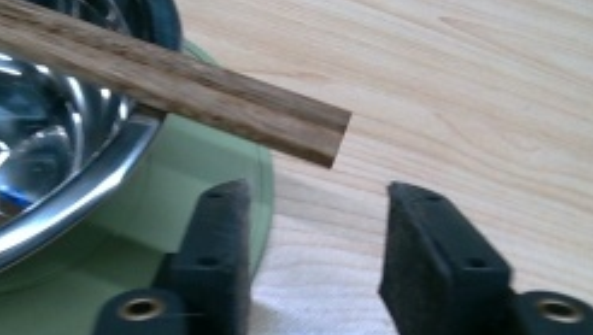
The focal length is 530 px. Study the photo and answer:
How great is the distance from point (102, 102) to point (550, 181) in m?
0.15

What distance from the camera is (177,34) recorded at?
0.13 metres

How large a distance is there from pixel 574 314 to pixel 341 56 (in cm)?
16.0

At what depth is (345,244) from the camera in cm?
16.1

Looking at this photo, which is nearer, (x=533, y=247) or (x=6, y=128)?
(x=6, y=128)

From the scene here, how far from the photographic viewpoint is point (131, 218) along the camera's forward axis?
14.8 centimetres

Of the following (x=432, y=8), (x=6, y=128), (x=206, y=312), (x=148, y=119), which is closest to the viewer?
(x=206, y=312)

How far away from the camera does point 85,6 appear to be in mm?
152

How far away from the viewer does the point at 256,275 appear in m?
0.15

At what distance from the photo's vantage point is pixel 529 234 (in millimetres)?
176

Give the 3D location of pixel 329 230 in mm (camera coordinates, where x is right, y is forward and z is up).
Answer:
(10, 163, -20)

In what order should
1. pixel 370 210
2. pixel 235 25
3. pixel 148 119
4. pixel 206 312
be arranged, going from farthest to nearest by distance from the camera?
1. pixel 235 25
2. pixel 370 210
3. pixel 148 119
4. pixel 206 312

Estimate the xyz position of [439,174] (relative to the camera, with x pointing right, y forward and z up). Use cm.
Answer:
(5.0, 18.5, -0.3)

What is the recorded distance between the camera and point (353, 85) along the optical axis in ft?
0.67

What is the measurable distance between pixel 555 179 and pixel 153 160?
0.14 m

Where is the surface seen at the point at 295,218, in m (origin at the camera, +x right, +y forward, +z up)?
(-0.001, 0.164, -0.016)

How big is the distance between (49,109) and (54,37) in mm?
59

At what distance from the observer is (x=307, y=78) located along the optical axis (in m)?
0.20

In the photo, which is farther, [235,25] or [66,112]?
[235,25]

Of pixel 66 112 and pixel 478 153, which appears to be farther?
pixel 478 153

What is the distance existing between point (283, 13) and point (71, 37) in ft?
0.45

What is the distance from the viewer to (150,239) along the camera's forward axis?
0.14m
